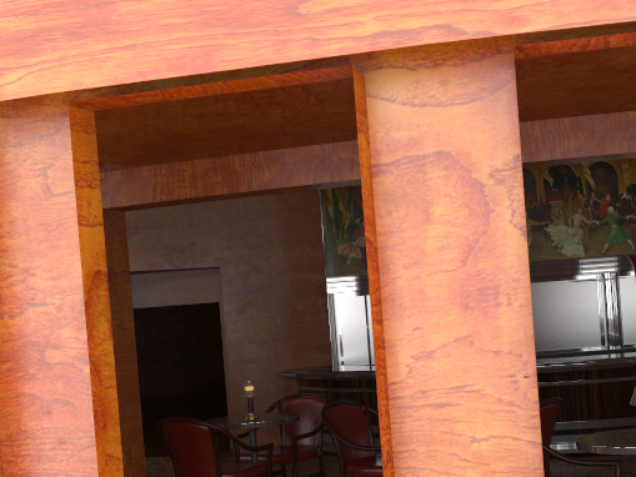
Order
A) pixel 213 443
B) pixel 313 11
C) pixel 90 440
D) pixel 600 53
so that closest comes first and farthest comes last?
pixel 313 11 → pixel 90 440 → pixel 600 53 → pixel 213 443

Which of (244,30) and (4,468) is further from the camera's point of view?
(4,468)

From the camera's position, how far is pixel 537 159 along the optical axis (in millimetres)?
5486

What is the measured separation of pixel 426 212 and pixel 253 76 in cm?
64

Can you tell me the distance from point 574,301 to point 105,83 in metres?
12.6

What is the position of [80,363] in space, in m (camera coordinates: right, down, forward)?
(-0.72, 0.38, 3.37)

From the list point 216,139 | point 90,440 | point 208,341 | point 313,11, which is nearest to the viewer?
point 313,11

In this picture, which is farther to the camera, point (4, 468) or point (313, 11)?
point (4, 468)

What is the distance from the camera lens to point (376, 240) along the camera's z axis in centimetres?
313

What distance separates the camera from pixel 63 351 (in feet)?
11.1

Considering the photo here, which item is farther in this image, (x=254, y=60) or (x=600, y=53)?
(x=600, y=53)

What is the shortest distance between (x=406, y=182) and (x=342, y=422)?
3.98 meters

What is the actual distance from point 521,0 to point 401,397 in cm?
111

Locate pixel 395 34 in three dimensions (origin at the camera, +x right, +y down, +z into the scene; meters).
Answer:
(0.20, -0.53, 2.93)

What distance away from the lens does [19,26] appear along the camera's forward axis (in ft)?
10.5

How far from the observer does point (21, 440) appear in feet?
11.2

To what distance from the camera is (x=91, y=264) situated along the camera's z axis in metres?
3.26

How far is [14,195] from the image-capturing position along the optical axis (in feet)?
11.3

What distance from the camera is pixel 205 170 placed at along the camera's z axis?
5.96 meters

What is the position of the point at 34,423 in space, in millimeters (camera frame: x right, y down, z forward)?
(-878, 574, 3410)

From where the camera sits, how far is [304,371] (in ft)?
45.2

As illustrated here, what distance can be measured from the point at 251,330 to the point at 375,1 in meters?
11.7

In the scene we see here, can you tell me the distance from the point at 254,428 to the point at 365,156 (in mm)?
4455
